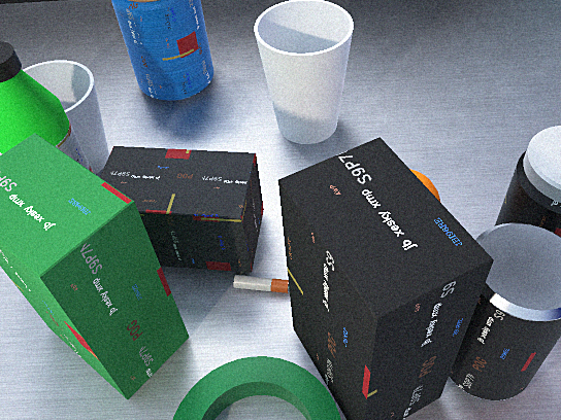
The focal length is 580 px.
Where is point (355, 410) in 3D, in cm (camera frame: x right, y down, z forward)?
(4.7, 12.5, 35.9)

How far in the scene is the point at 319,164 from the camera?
0.31 metres

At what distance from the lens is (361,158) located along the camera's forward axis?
31.3 centimetres

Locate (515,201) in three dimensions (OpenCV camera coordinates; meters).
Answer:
(0.167, -0.006, 0.406)

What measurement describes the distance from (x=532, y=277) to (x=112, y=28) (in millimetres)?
591

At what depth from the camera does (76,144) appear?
459 millimetres

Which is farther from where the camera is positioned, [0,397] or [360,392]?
[0,397]

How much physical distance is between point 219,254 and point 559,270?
0.25 metres

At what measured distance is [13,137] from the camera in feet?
1.35

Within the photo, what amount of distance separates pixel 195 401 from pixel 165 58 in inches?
13.35

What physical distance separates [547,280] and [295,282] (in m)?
0.15

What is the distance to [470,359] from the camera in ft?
1.20

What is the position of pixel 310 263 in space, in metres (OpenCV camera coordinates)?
(0.017, 0.029, 0.315)

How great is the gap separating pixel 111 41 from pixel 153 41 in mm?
168

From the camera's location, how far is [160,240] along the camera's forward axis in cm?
45.5

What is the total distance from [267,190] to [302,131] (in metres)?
0.07

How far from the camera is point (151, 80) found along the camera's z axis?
0.60 meters

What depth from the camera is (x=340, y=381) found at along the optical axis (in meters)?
0.36

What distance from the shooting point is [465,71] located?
2.039 feet
